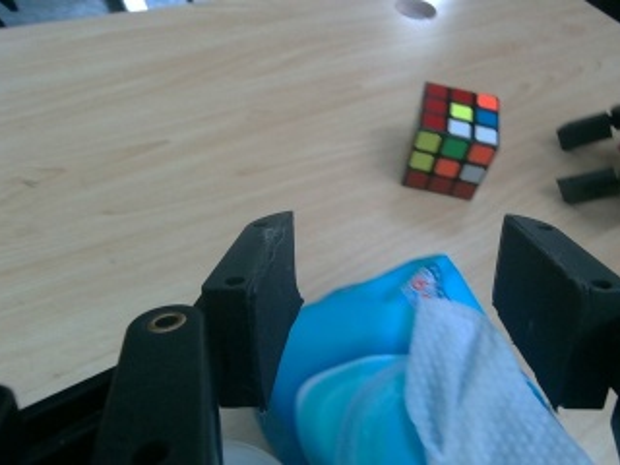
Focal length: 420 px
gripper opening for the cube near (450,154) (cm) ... 6
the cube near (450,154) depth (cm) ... 29
